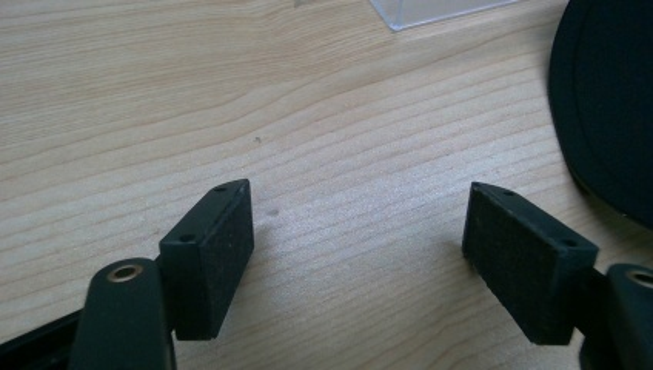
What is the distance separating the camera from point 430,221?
0.176 metres

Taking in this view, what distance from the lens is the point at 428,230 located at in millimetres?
173
